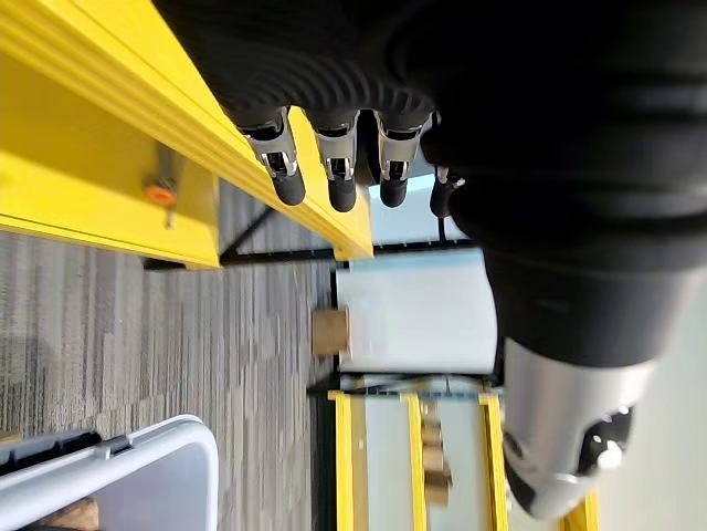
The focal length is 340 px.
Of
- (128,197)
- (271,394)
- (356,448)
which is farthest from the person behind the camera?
(356,448)

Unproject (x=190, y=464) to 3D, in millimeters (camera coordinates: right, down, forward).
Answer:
(-173, 181, 353)

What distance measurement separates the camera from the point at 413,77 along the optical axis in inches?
2.38

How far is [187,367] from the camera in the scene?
2.935 ft

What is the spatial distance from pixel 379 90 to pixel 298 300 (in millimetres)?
1408

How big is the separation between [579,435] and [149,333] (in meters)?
0.910

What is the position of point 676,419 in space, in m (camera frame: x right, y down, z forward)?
(1.365, 0.580, 1.491)

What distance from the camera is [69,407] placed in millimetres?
637

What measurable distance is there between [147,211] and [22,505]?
1.595ft

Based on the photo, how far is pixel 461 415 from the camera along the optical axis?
5.146ft

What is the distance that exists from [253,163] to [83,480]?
250mm

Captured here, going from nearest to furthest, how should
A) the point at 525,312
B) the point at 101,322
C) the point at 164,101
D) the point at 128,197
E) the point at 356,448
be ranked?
the point at 525,312 → the point at 164,101 → the point at 128,197 → the point at 101,322 → the point at 356,448

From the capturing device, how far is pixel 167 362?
0.842 metres

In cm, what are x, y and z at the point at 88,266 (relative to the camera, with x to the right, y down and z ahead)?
(-52.6, -3.8, 67.2)

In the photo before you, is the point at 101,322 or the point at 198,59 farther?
the point at 101,322

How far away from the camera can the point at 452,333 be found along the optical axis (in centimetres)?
176.4

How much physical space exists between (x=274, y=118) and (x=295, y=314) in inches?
52.68

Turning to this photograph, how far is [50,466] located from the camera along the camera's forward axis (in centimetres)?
23.0

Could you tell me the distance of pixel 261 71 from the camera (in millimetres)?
76

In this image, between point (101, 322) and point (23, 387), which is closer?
point (23, 387)

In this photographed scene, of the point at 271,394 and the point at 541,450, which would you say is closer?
the point at 541,450

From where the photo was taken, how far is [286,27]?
63mm

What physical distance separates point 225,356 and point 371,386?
878 mm
